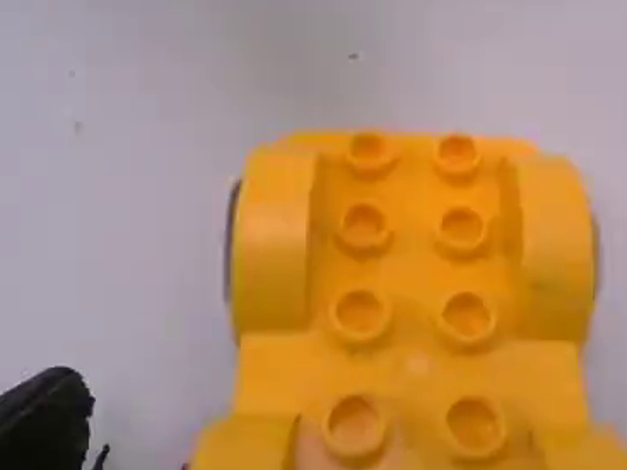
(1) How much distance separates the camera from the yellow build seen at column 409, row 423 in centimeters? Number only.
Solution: 9.0
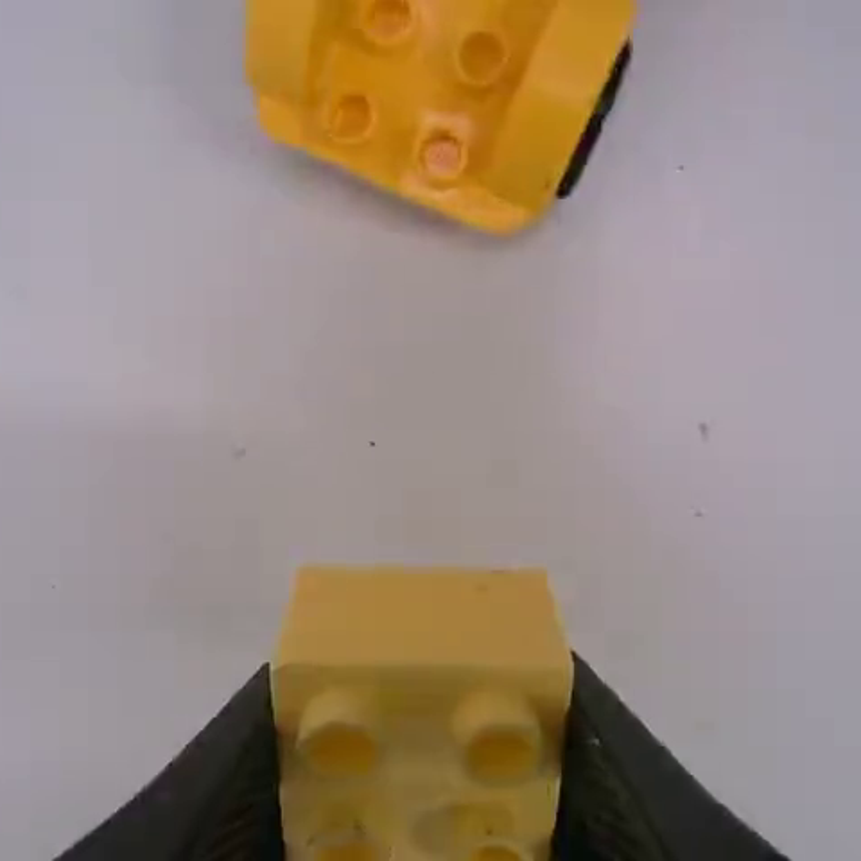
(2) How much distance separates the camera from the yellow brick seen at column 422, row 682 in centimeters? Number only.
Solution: 7.7
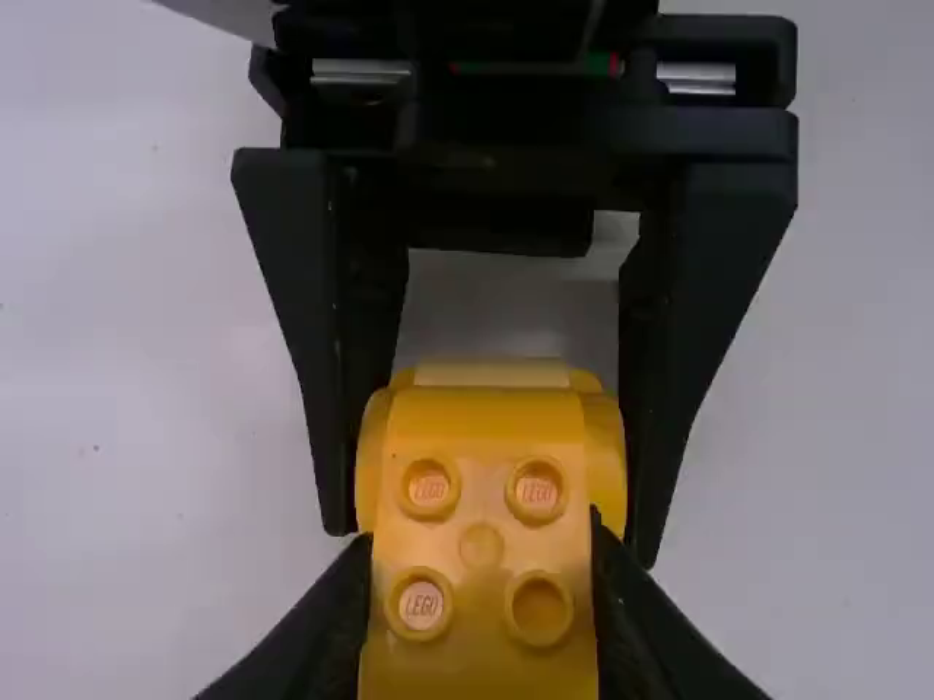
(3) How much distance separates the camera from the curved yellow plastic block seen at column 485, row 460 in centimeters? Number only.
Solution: 8.9
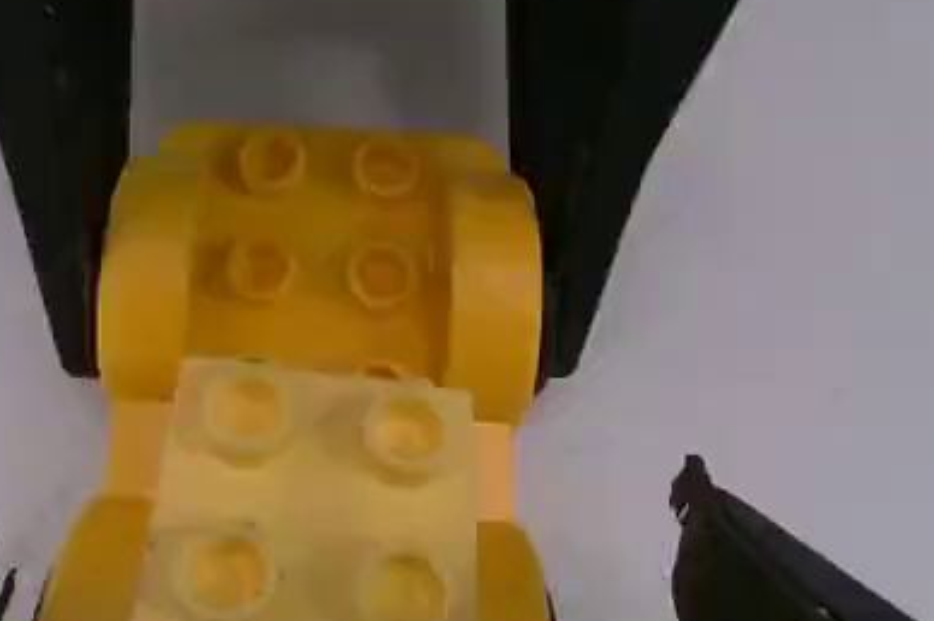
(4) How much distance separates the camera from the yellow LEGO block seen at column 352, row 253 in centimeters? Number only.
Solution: 12.3
